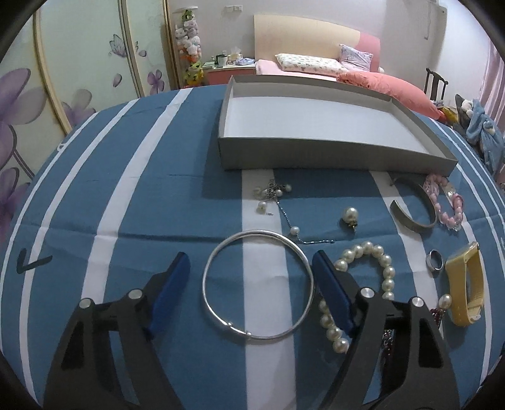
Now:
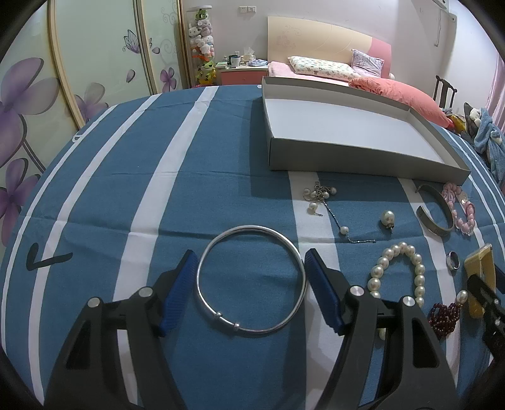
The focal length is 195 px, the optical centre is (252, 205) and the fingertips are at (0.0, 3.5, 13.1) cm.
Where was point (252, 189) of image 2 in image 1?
[202, 190]
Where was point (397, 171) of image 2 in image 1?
[369, 164]
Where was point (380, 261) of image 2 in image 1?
[337, 264]
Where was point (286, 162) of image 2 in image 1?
[238, 162]
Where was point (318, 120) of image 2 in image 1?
[287, 115]
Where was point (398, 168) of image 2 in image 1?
[371, 160]
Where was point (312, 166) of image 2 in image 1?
[269, 164]
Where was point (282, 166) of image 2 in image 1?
[235, 166]
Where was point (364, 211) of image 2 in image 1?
[323, 208]
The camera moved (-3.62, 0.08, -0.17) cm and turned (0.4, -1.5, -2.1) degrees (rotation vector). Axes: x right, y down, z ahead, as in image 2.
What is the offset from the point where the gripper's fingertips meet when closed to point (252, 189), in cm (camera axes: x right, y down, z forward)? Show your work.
Same point in image 1: (202, 190)
Lens distortion: small
With the camera's turn undone = (202, 190) rotated by (-0.4, 1.5, 2.1) degrees = (208, 190)
Shift in x = 208 - 252 = -44 px
Pixels from centre = 208 - 252 = -44 px
Depth = (focal length * move right - pixels from centre * move ahead) / shift = (195 * (-3.62) - (-44) * (-0.17)) / (-44) = (-705.9 - 7.48) / (-44) = -713.38 / (-44) = 16.2 cm
Right of the camera = (x - centre x) * depth / focal length = (252 - 252) * 16.2 / 195 = 0.0 cm
Down from the camera = (y - centre y) * depth / focal length = (189 - 205) * 16.2 / 195 = -1.3 cm
From the fingertips = (right, down, depth) - fingertips = (0.0, -1.3, 16.2) - (0.0, 3.5, 13.1) = (0.0, -4.8, 3.1) cm
Between the fingers? no
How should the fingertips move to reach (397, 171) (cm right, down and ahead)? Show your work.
Same point in image 1: (369, 164)
Lens distortion: too large to triangulate
Depth by eye ~ 16.3 cm
Right of the camera ~ 15.5 cm
Down from the camera ~ -3.6 cm
From the fingertips = (right, down, depth) - fingertips = (15.5, -3.6, 16.3) - (0.0, 3.5, 13.1) = (15.5, -7.1, 3.2) cm
Between the fingers? no
